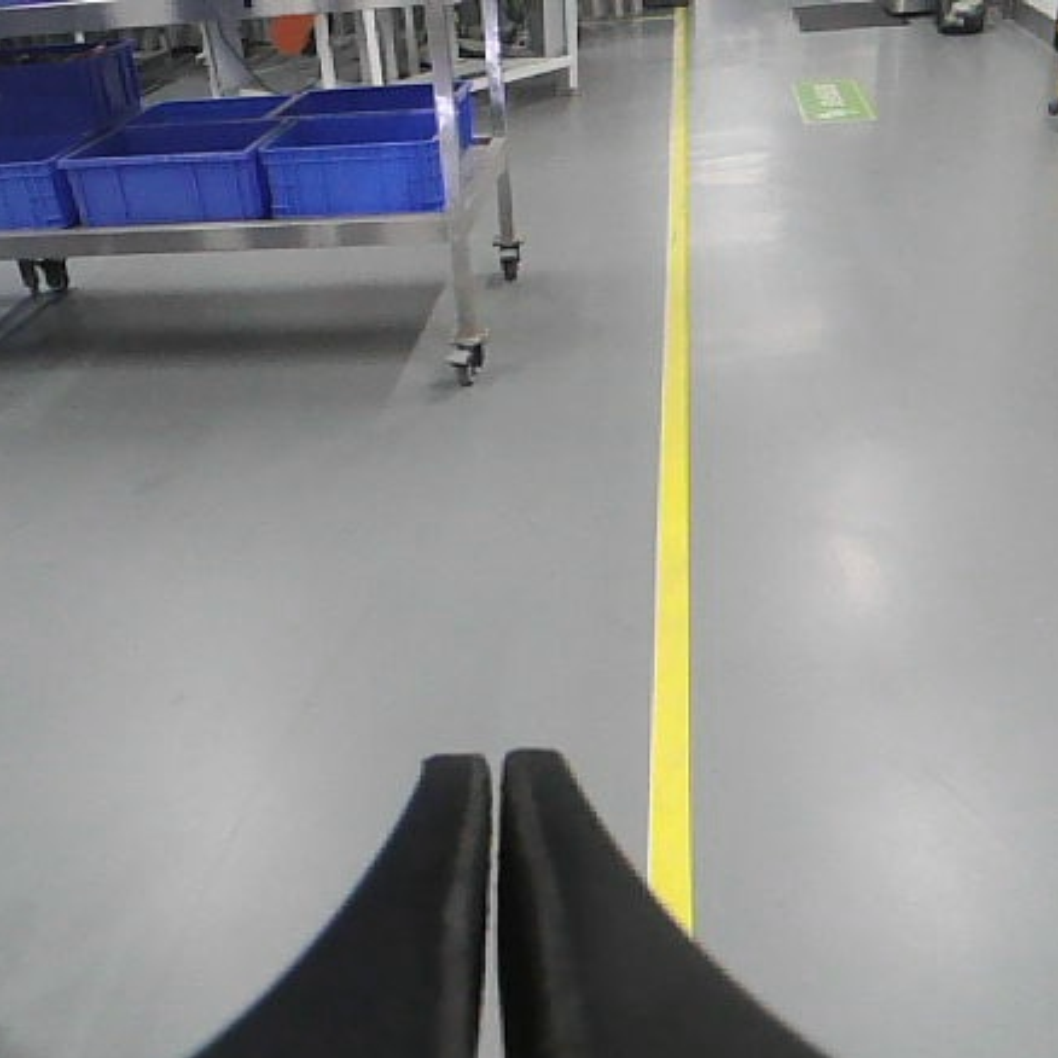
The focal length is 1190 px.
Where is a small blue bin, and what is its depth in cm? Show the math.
Pixel: (146, 175)
Endpoints: (66, 175), (259, 170)
Apparent size = sqrt((259 - 66)^2 + (175 - 170)^2) = 193 px
Real size: about 45.6 cm
Depth = focal length * real size / apparent size = 1190 * 45.6 / 193 = 281.2 cm
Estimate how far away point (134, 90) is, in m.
3.226
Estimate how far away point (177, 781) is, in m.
1.691
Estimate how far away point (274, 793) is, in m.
1.651
